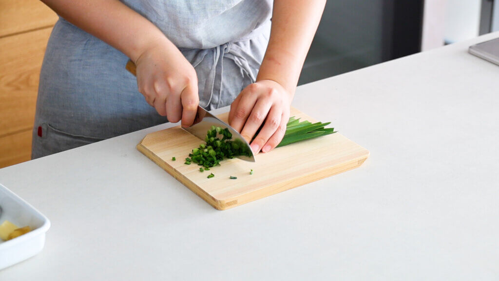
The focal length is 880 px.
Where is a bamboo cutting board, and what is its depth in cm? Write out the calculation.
Position in the image: (264, 168)
Opposite edges: (144, 154), (366, 158)
Size in pixels = sqrt((366 - 144)^2 + (158 - 154)^2) = 222 px
Actual size ≈ 32.4 cm
Distance = focal length * actual size / size in pixels = 880 * 32.4 / 222 = 128.4 cm
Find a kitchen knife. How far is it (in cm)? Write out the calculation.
Position in the image: (207, 124)
Opposite edges: (126, 67), (255, 161)
Size in pixels = sqrt((255 - 126)^2 + (161 - 67)^2) = 160 px
Actual size ≈ 24.5 cm
Distance = focal length * actual size / size in pixels = 880 * 24.5 / 160 = 134.8 cm
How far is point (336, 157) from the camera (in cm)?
129.4
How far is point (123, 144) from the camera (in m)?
1.382
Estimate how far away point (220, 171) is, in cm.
127.5
